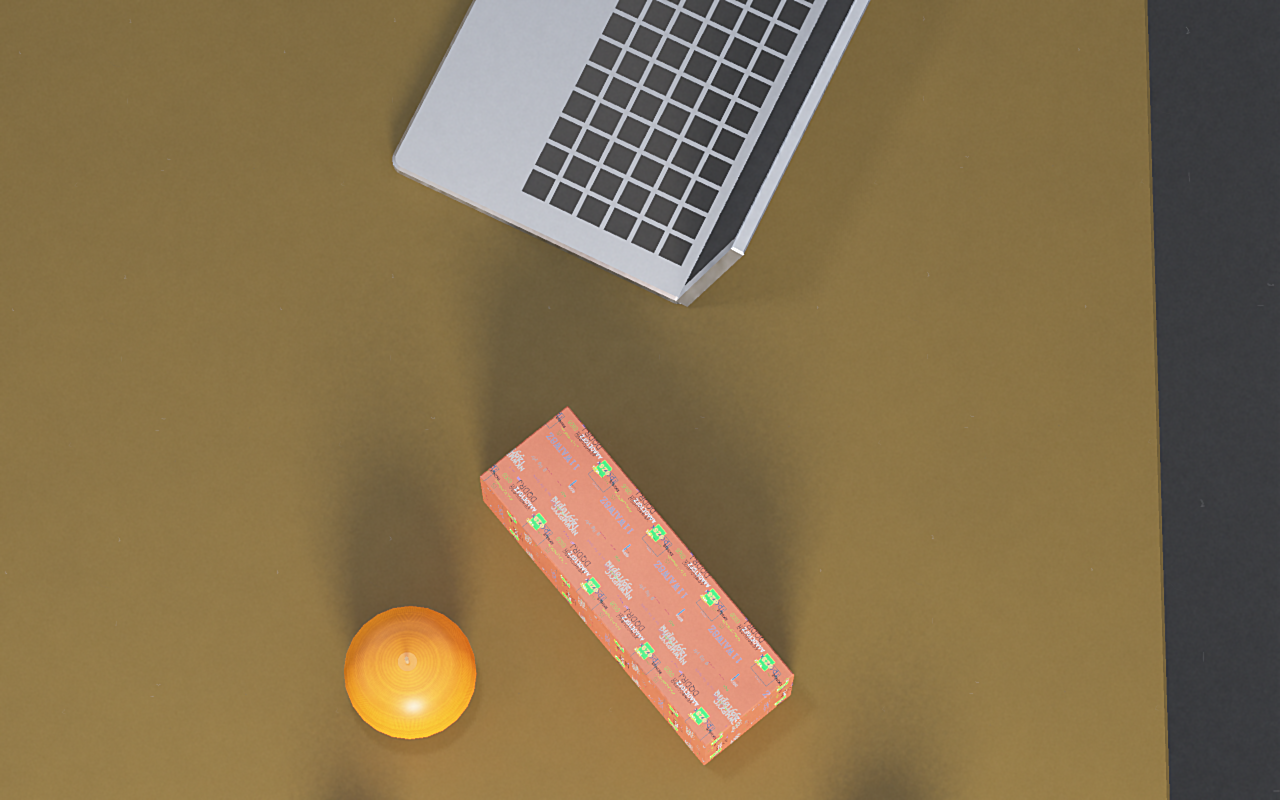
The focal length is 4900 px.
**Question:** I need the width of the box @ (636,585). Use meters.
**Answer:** 0.08 meters

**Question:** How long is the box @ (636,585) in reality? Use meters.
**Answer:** 0.22 meters

